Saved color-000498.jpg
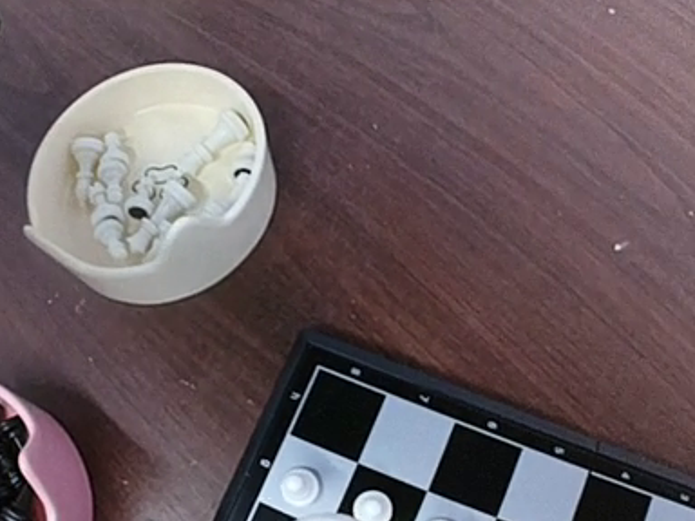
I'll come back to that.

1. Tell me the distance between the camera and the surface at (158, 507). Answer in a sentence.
I'd estimate 25.7 centimeters.
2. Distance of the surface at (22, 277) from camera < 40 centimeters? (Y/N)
Y
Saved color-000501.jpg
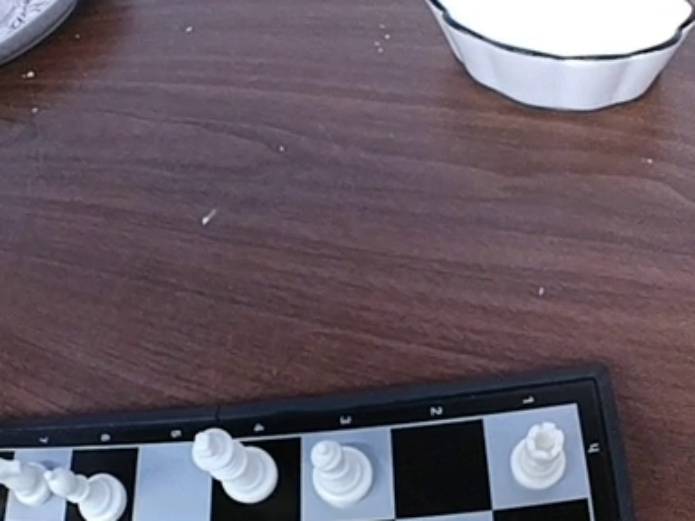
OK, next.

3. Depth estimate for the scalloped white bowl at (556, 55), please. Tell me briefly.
25.0 centimeters.
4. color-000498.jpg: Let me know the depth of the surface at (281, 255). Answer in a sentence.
I'd say 30.6 centimeters.
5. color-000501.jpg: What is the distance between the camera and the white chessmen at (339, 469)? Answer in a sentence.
That's 17.5 centimeters.
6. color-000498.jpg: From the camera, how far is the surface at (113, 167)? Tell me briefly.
30.8 centimeters.
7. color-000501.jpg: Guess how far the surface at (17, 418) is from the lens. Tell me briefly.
Looks like 25.3 centimeters.
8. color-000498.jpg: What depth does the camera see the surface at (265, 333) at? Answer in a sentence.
The camera is 29.0 centimeters from the surface at (265, 333).
